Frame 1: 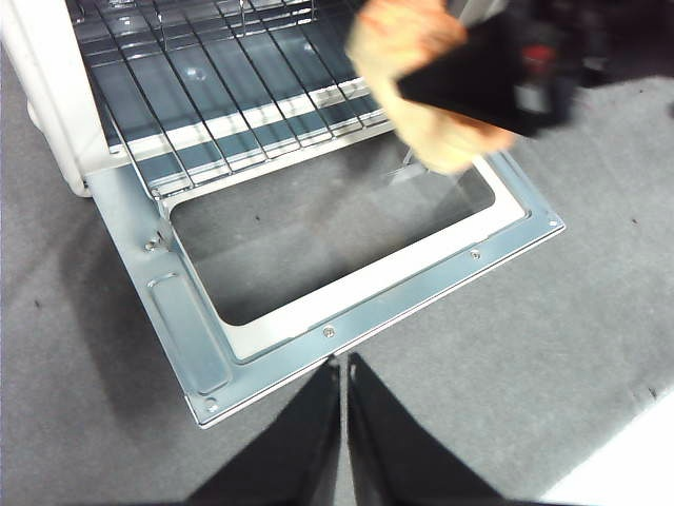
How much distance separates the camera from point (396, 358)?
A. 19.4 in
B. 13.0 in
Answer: B
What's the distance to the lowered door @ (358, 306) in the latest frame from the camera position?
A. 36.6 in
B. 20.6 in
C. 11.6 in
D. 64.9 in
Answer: C
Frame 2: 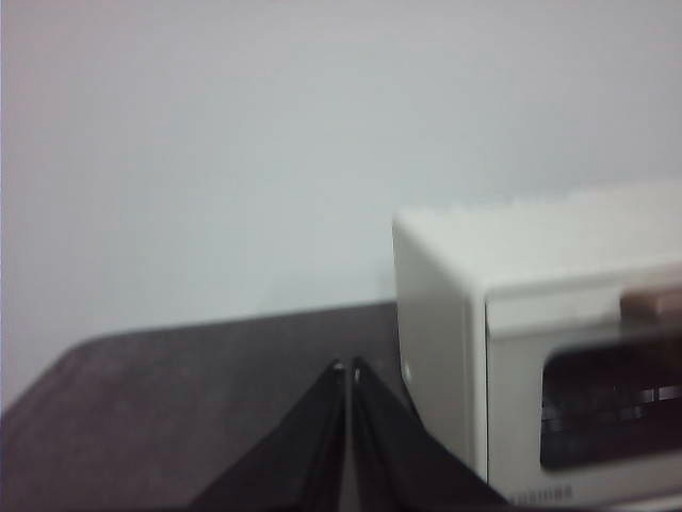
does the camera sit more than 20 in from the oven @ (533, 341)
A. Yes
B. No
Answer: B
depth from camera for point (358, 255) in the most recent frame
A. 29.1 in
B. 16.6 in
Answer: A
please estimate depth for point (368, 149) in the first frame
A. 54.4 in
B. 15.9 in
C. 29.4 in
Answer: B
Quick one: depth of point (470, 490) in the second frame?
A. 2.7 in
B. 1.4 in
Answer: A
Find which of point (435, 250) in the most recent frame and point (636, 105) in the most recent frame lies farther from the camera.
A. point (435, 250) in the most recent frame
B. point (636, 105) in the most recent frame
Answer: B
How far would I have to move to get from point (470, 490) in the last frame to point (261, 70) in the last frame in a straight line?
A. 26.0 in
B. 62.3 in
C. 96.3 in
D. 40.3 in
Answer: A
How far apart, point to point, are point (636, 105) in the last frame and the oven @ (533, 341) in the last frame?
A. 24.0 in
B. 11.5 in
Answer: A
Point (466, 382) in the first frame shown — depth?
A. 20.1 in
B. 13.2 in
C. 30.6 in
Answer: B
